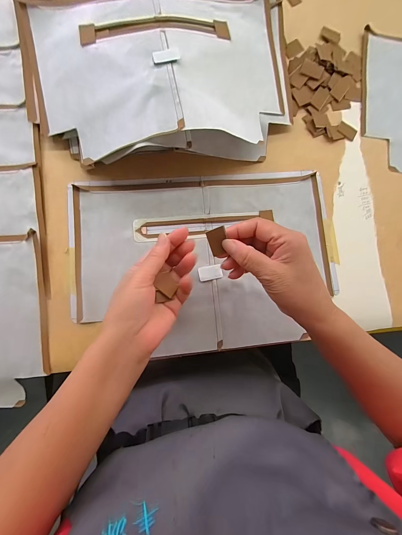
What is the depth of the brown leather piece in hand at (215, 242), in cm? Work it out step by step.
Opposite edges: (214, 228), (224, 258)
Physical size ≈ 3.4 cm
Size in pixels = √((224 - 214)² + (258 - 228)²) = 32 px
Focal length ≈ 250 px
Depth = focal length · physical size / size in pixels = 250 · 3.4 / 32 = 26.6 cm
